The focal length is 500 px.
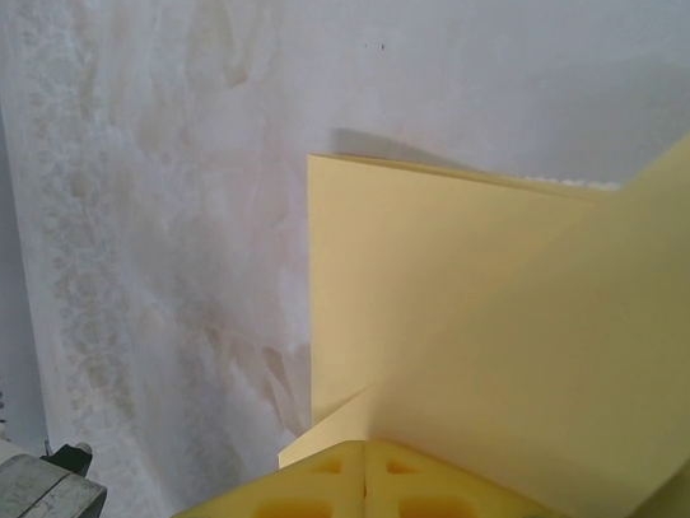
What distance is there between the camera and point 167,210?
0.168 metres

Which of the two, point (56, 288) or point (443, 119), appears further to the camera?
point (56, 288)

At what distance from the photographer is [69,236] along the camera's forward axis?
0.994ft

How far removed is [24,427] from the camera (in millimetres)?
556

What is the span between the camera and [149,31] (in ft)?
0.529

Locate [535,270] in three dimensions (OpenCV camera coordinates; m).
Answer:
(0.024, 0.001, 0.061)

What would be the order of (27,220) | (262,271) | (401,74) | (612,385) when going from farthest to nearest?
1. (27,220)
2. (262,271)
3. (401,74)
4. (612,385)

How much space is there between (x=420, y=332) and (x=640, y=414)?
0.033 metres

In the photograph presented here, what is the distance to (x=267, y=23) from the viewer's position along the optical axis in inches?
4.27

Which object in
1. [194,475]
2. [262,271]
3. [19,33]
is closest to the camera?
[262,271]

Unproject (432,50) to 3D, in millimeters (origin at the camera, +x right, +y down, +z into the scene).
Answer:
(13, -31, 75)

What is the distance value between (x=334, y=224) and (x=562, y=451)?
2.09 inches

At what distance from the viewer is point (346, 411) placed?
0.318ft

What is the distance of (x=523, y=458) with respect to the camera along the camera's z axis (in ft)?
0.215

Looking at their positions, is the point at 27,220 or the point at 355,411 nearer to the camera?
the point at 355,411

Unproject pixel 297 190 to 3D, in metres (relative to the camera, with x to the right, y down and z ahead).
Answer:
(-0.010, -0.014, 0.107)

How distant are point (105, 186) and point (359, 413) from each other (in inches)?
7.11

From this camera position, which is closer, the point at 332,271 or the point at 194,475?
the point at 332,271

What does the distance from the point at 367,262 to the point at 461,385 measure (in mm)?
26

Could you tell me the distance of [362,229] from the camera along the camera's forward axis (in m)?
0.087

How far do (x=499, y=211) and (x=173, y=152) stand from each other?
0.398ft

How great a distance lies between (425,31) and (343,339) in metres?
0.055

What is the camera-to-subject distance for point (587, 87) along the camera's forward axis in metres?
0.058
